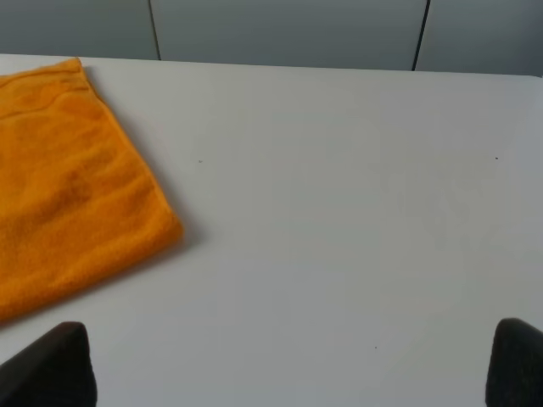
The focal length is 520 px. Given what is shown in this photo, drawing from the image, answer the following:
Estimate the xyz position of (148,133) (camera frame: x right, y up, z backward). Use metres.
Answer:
(-0.134, 0.077, -0.558)

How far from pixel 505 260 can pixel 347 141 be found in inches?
7.82

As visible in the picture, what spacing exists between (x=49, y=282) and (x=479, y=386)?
349mm

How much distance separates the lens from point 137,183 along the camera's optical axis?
19.68 inches

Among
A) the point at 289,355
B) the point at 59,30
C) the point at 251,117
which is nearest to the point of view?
the point at 289,355

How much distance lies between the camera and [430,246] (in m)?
0.475

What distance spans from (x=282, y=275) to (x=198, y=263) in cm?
7.5

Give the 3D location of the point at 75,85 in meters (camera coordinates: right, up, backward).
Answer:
(-0.230, 0.139, -0.605)

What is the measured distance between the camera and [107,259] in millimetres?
446

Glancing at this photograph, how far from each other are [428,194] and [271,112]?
19.7cm

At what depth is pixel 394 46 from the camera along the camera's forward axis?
772mm

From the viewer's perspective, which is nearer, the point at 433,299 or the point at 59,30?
the point at 433,299

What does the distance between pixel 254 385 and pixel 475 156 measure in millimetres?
340

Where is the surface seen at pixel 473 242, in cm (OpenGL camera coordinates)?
(18.4, -3.4, -48.0)

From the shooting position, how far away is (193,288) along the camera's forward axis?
435 mm

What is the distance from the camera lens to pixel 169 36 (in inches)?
31.28

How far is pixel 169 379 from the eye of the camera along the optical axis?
386 millimetres

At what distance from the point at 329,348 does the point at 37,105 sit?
422 mm

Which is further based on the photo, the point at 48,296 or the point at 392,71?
the point at 392,71

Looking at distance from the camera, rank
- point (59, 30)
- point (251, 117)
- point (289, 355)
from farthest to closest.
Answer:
1. point (59, 30)
2. point (251, 117)
3. point (289, 355)

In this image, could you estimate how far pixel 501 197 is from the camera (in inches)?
20.40

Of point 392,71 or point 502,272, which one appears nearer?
point 502,272

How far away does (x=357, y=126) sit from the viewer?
22.79 inches
